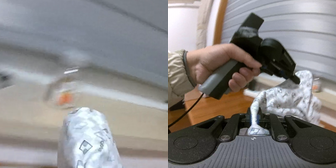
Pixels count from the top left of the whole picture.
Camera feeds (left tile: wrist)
<question>So how far away from us is the surface at (96, 59) in this picture?
1) 40.7 cm 2) 69.5 cm 3) 23.8 cm 4) 118.9 cm</question>
<answer>1) 40.7 cm</answer>
<question>I want to know how far the surface at (134, 29) is from the surface at (102, 7).
1) 7.6 cm 2) 4.3 cm 3) 13.4 cm</question>
<answer>1) 7.6 cm</answer>
<question>Seen from the camera, which is farther off, the surface at (106, 78) or the surface at (48, 48)?
1) the surface at (106, 78) 2) the surface at (48, 48)</question>
<answer>1) the surface at (106, 78)</answer>
